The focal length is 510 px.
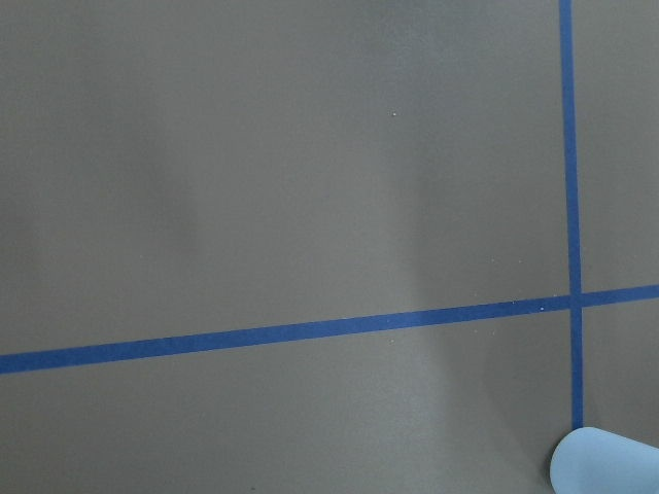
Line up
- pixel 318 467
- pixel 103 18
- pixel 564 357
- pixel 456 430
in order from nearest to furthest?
pixel 103 18 < pixel 318 467 < pixel 456 430 < pixel 564 357

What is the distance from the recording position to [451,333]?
33.1cm

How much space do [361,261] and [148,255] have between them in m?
0.12

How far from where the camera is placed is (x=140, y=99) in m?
0.27

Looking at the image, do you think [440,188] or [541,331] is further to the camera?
[541,331]

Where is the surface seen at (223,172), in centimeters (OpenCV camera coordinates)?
(-8.4, -4.2, 28.5)

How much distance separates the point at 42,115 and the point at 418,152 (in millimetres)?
208

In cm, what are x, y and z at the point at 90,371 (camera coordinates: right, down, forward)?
(-15.2, 6.7, 26.9)

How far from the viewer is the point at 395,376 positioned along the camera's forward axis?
0.32 m

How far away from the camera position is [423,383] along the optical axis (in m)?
0.33

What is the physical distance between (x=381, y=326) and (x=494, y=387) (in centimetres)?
9.4

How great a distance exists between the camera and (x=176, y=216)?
27.8 centimetres

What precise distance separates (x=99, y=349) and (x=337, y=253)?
0.14m

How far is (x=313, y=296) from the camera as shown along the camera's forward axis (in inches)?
11.93

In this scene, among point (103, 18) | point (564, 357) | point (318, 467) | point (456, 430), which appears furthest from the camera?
point (564, 357)

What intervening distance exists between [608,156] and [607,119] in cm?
2.6

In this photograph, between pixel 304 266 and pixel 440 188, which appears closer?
pixel 304 266

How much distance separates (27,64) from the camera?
255 mm

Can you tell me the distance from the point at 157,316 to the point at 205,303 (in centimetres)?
2.6

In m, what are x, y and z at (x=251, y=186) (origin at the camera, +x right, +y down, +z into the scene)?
(-0.069, -0.035, 0.289)

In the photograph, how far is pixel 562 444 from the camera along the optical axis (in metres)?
0.35

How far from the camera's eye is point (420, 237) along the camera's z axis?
32.1 cm

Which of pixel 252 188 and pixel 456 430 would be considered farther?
pixel 456 430
